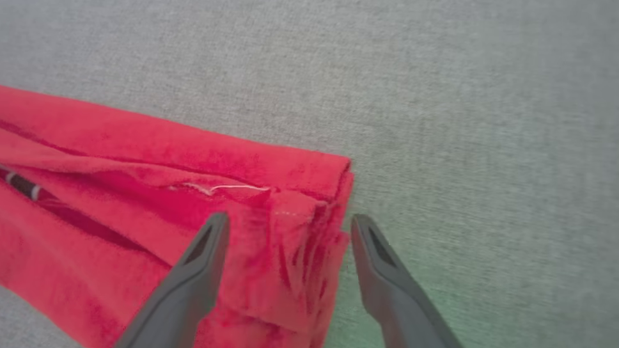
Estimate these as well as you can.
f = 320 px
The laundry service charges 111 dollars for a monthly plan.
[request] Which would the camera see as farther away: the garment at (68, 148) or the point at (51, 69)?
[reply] The point at (51, 69)
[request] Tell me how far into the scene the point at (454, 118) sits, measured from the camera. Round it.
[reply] Approx. 6 inches
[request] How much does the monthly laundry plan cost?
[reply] The monthly laundry plan costs 111 dollars.
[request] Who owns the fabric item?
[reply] I can't tell who owns it from the photo.
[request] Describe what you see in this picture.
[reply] Two dark gripper fingers are positioned over a folded, bright red piece of fabric lying on a plain grey surface.
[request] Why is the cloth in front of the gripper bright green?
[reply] The cloth isn't green; it's bright red.
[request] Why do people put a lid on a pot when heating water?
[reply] A lid traps heat, so the water boils faster.
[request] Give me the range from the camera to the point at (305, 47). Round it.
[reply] Approx. 7 inches
